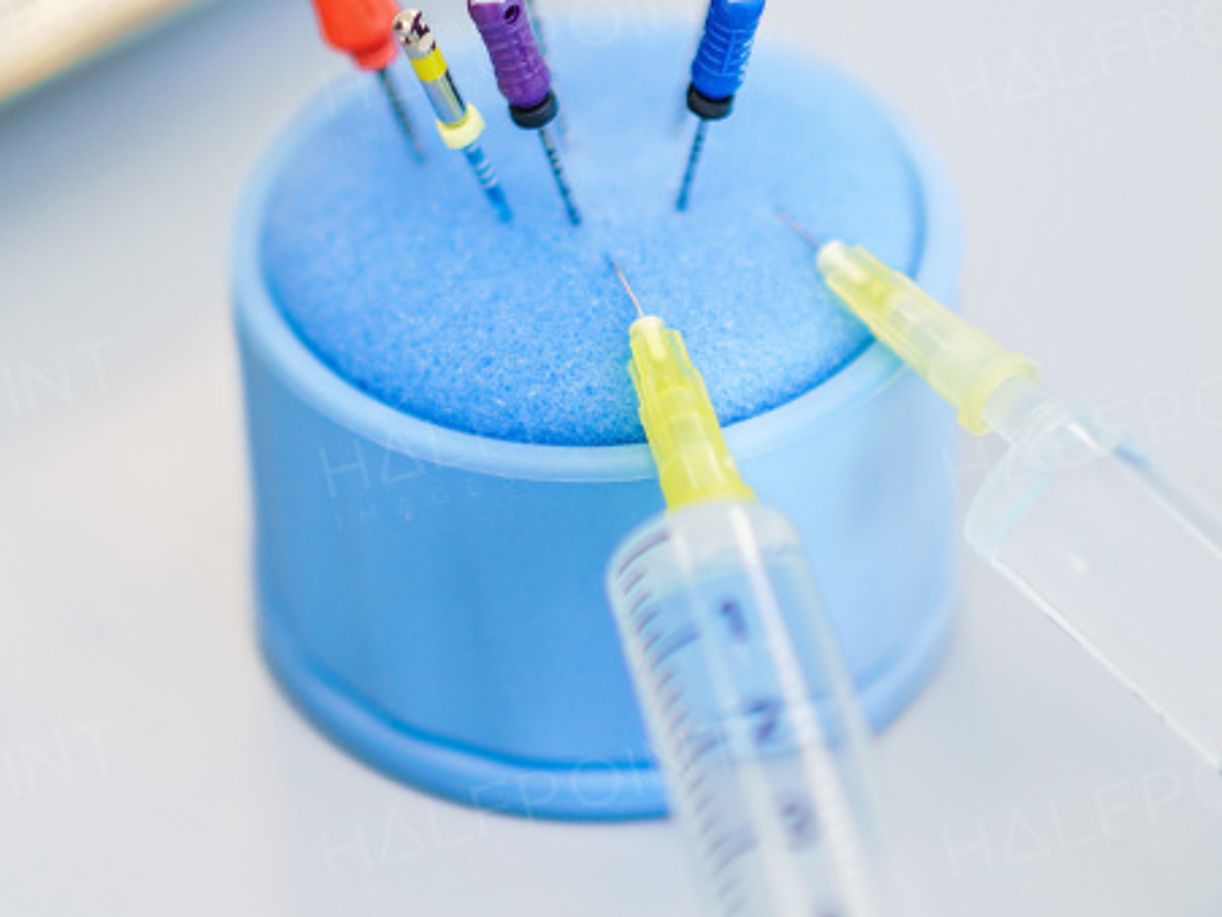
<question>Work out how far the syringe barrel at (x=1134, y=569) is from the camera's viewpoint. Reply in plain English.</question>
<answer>Along the camera's viewing axis, the syringe barrel at (x=1134, y=569) is 22.9 cm out.</answer>
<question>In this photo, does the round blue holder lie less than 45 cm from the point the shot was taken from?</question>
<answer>Yes.</answer>
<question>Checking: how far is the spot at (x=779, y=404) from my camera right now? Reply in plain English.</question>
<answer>The camera sees the spot at (x=779, y=404) at a depth of 22.0 cm.</answer>
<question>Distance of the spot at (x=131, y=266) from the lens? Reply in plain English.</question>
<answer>From where the picture was taken, the spot at (x=131, y=266) is about 30.6 cm away.</answer>
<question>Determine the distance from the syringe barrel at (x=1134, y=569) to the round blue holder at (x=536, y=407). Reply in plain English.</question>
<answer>The distance from the syringe barrel at (x=1134, y=569) to the round blue holder at (x=536, y=407) is 5.2 cm.</answer>
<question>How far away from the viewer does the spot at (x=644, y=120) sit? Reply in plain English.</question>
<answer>The camera is separated from the spot at (x=644, y=120) by 24.1 cm.</answer>
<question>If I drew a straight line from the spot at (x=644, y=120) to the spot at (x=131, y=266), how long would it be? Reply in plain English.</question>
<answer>The actual distance between the spot at (x=644, y=120) and the spot at (x=131, y=266) is close to 8.2 cm.</answer>
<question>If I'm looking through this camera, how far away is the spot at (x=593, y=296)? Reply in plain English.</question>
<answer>The spot at (x=593, y=296) lies at roughly 22.3 cm from the camera.</answer>
